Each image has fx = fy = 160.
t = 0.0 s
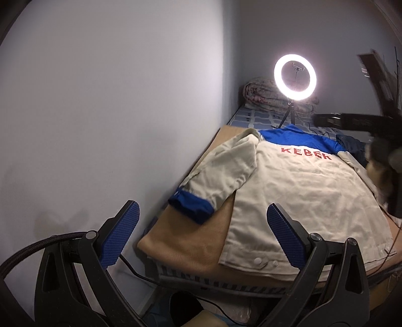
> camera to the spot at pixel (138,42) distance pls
20.9 centimetres
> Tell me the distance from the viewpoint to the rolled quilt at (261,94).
127.7 centimetres
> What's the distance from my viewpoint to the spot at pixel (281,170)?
49.2 centimetres
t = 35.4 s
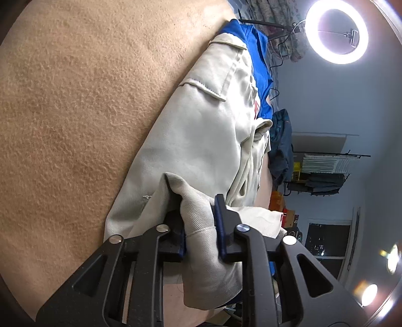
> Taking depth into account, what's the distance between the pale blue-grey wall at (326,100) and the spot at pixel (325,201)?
253.1 centimetres
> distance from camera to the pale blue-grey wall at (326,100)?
138.7 centimetres
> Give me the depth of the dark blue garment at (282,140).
50.6 centimetres
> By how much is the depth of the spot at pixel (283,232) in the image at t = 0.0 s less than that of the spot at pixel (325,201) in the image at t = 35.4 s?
257.8 centimetres
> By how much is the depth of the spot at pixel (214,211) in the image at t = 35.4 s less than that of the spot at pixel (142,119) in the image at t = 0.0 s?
19.1 centimetres
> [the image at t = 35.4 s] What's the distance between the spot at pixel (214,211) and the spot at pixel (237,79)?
17.0 centimetres
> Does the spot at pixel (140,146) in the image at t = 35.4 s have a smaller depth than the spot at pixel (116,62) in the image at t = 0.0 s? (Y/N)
Y
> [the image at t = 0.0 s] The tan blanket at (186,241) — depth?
29.5 centimetres
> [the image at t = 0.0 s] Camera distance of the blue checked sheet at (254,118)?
112.1 centimetres
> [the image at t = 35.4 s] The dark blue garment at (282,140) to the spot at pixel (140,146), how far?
52.8 centimetres
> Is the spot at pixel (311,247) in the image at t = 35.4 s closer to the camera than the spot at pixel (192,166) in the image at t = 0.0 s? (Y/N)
N
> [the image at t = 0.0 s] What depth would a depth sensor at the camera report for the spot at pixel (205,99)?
58.7 centimetres
